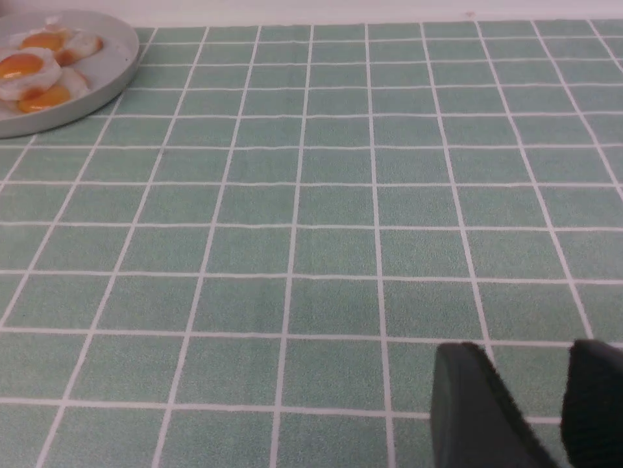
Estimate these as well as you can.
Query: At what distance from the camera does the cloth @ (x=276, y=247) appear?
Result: 12.9 inches.
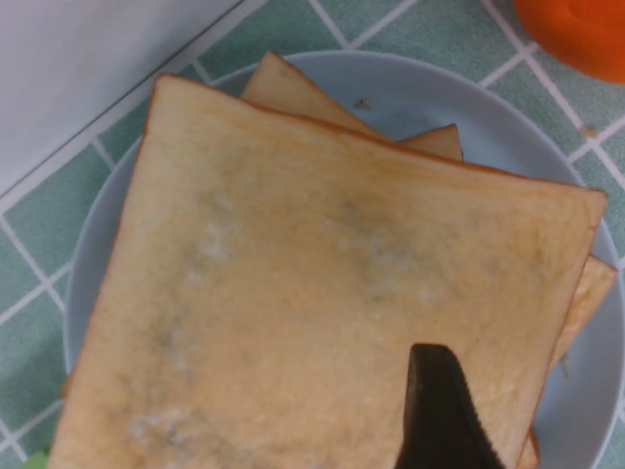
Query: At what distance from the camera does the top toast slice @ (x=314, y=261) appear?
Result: 6.6 inches.
